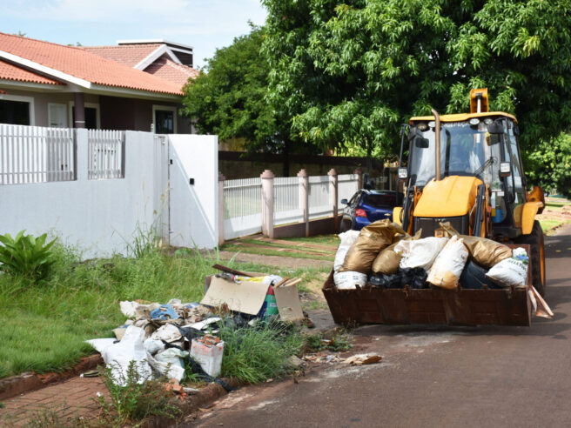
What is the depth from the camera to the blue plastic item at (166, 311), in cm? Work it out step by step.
Edges: (150, 316), (178, 313)
Physical size across the view ≈ 30.3 cm
Size in the image = sqrt((178 - 150)^2 + (316 - 313)^2) = 28 px
Focal length ≈ 690 px
Distance = focal length * physical size / size in the image = 690 * 30.3 / 28 = 746.7 cm
